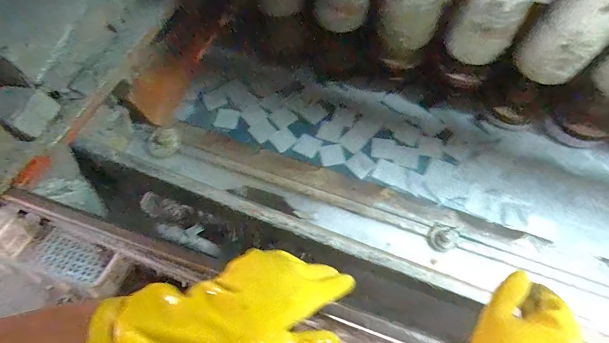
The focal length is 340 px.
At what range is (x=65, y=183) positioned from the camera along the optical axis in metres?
0.615

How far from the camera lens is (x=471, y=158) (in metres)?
0.690

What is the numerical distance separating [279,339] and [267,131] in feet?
1.548

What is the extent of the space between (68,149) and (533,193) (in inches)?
32.12

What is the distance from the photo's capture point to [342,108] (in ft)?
2.431

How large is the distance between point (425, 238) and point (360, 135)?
0.241 metres

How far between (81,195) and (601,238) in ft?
3.209

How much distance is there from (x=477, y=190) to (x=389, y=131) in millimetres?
206

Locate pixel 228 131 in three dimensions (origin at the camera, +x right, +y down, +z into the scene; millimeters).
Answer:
(-168, -88, 747)

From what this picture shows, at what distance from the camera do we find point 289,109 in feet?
2.462

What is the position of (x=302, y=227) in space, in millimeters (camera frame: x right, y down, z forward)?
(-3, 86, 514)

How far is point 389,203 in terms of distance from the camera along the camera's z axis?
0.657 meters

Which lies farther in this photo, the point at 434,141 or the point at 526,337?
the point at 434,141

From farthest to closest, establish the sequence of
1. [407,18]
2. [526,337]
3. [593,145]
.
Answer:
[593,145]
[407,18]
[526,337]

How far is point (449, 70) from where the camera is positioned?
2.133 ft

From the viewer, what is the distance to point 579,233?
61.6cm

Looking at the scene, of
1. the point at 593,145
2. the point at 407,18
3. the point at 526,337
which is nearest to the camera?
the point at 526,337

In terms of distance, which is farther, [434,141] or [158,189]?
[158,189]

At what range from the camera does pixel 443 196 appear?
65.3 cm

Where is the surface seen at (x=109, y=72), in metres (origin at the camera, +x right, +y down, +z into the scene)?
(-0.300, -0.152, 0.519)

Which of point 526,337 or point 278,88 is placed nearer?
point 526,337

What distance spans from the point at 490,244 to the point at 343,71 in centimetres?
44.7

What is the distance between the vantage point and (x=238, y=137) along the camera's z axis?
2.426 feet
